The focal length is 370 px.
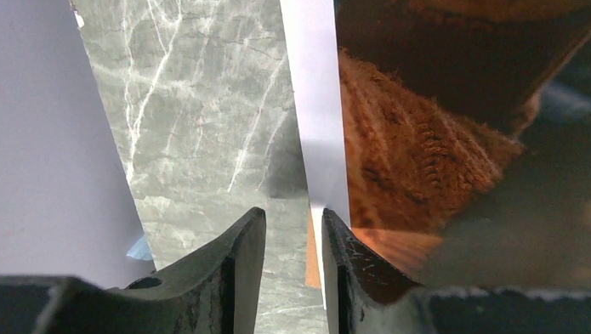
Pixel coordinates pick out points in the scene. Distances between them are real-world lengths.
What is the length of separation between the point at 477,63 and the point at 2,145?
16.5cm

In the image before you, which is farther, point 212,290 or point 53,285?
point 212,290

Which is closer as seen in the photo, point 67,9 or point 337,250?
point 337,250

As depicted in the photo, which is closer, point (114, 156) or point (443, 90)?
point (443, 90)

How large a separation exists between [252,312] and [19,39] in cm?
12.8

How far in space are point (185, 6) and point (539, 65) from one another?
110 mm

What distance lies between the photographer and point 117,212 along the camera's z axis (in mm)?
207

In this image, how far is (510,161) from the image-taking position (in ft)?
0.38

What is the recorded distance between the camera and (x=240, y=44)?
0.13 m

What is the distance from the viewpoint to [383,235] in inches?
5.85

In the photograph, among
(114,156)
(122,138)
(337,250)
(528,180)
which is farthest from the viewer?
(114,156)

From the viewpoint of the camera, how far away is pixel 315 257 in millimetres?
175

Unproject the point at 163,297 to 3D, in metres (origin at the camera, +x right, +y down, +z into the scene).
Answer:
(-0.022, 0.022, 0.061)

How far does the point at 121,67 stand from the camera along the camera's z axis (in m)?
0.14

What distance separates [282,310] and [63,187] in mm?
129

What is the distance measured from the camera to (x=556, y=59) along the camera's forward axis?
9.7cm

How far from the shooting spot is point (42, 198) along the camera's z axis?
0.519ft

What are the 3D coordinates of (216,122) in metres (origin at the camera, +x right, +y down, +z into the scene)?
(-0.031, -0.018, 0.147)

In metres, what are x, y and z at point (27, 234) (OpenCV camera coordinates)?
(-0.111, 0.028, 0.155)

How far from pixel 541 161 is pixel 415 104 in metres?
0.04

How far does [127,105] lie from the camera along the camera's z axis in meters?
0.15

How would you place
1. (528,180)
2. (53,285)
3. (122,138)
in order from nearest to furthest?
(53,285) → (528,180) → (122,138)

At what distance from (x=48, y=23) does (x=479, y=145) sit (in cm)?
16.4
